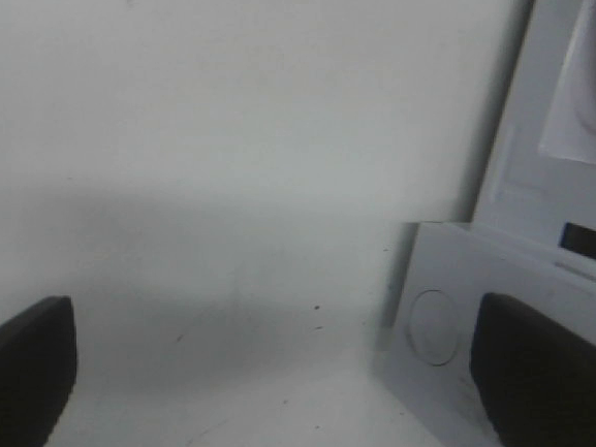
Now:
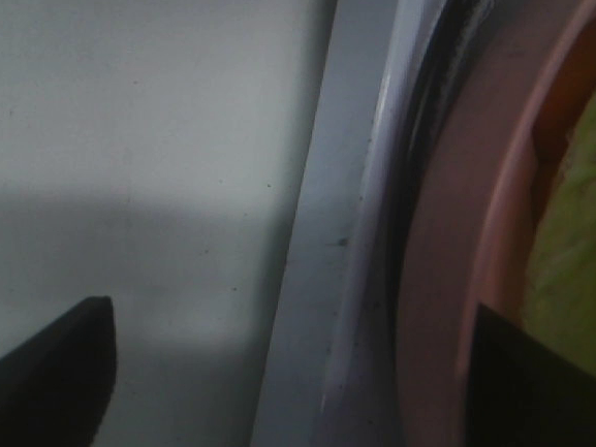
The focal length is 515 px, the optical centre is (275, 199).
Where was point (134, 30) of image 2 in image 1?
out of view
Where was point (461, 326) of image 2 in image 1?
on the gripper
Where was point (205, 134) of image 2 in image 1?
out of view
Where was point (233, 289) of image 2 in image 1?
out of view
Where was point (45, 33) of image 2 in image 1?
out of view
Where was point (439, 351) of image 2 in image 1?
on the gripper
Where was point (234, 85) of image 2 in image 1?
out of view
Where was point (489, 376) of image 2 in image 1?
on the gripper
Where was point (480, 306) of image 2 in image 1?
on the gripper
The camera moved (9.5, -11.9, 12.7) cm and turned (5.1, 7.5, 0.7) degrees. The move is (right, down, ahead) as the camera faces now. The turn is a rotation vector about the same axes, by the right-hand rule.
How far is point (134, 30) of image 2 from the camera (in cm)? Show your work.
Match in image 1: out of view, so can't triangulate
Estimated depth ≈ 15.0 cm
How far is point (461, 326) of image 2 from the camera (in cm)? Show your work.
Match in image 1: it moves with the camera, so can't triangulate
Estimated depth ≈ 9.8 cm
